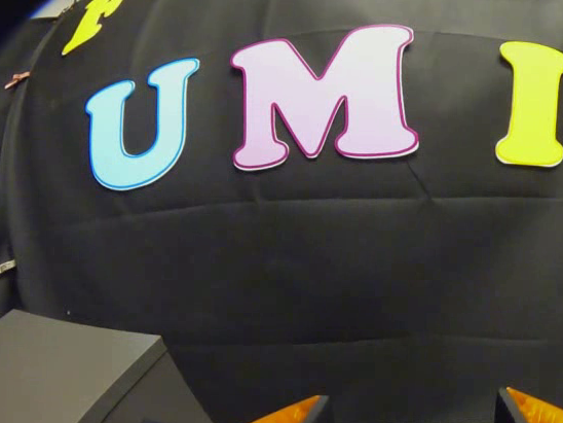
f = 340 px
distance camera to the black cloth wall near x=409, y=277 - 619 mm.
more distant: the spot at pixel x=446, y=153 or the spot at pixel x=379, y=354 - The spot at pixel x=379, y=354.
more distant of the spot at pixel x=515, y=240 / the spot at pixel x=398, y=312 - The spot at pixel x=398, y=312.
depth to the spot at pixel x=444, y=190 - 572 mm.
